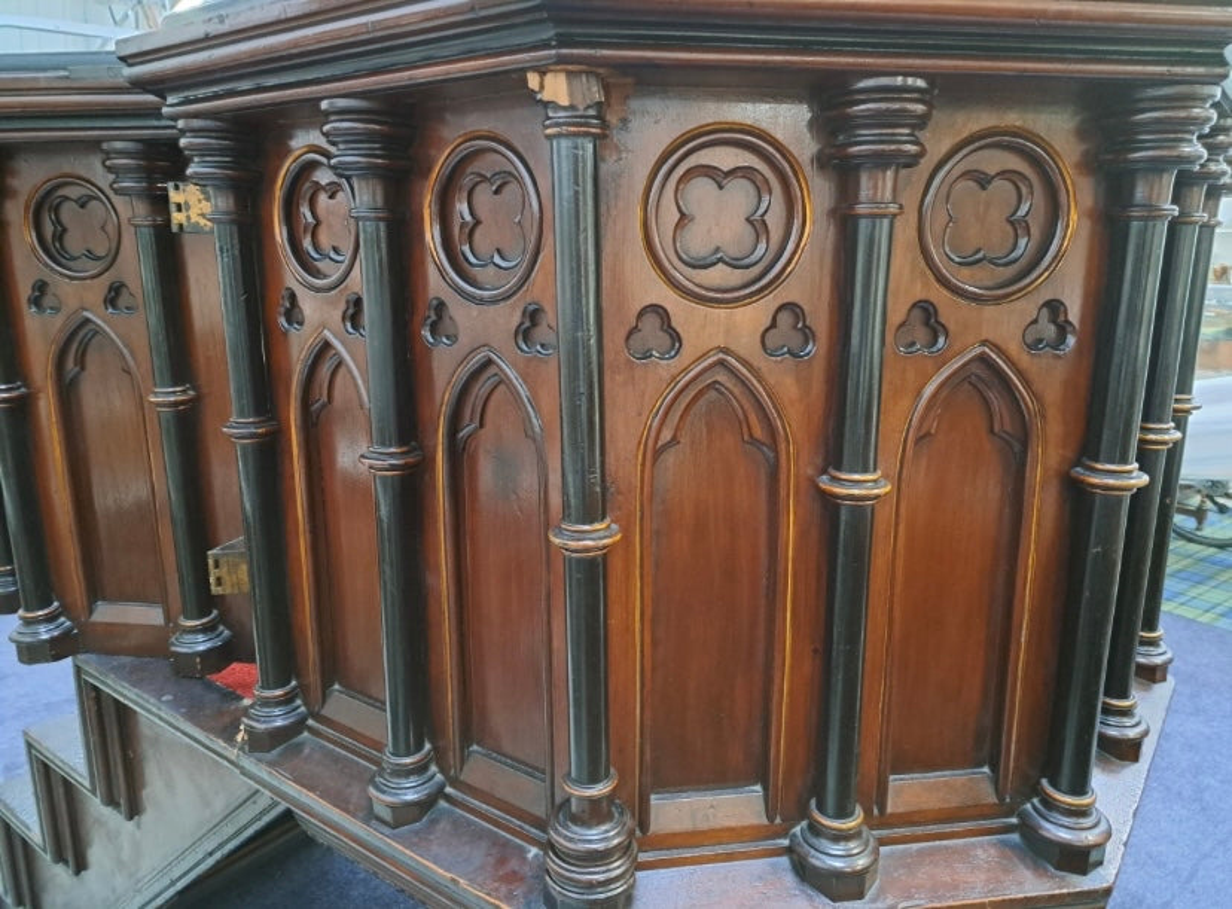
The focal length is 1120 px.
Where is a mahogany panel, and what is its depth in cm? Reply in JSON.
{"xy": [497, 583], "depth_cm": 133.7}
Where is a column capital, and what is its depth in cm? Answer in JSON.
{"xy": [878, 122], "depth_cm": 112.6}
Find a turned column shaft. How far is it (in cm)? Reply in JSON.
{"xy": [851, 470], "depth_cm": 121.9}
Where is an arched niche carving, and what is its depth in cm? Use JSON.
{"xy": [713, 589], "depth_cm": 128.2}
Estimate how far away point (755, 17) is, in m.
1.059
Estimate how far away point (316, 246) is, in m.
1.413
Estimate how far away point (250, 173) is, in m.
1.420
